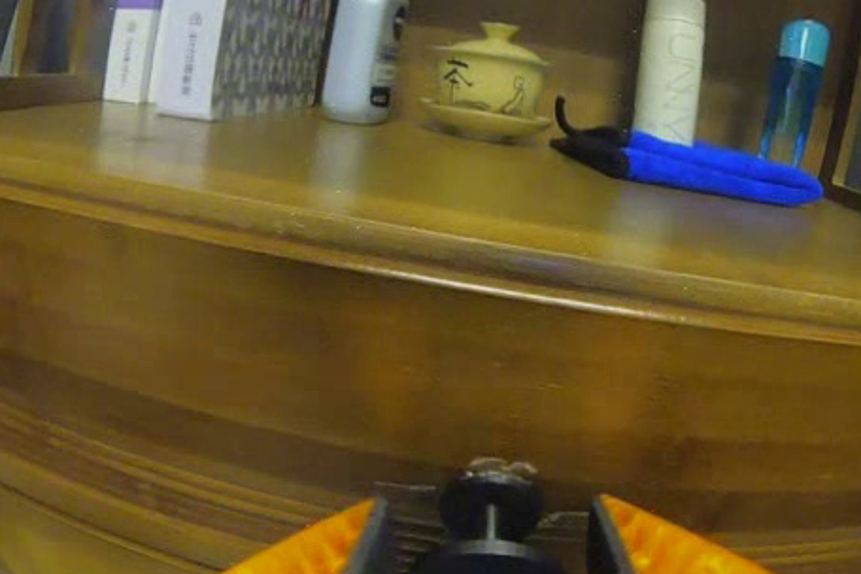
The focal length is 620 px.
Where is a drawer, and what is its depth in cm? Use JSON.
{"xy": [471, 395], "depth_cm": 15.5}
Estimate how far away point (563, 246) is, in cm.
16.3
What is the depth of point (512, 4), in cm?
44.7
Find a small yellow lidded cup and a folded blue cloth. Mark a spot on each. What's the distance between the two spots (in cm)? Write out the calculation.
Small yellow lidded cup: at (489, 74), depth ~ 34.9 cm
Folded blue cloth: at (707, 165), depth ~ 32.0 cm
Gap in the image plane ~ 13.5 cm
Depth gap = 34.9 - 32.0 = 2.9 cm
Total distance = sqrt(gap in the image plane**2 + depth gap**2) = sqrt(13.5**2 + 2.9**2) = 13.8 cm
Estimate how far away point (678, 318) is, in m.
0.15
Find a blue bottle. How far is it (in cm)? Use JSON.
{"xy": [795, 89], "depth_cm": 37.2}
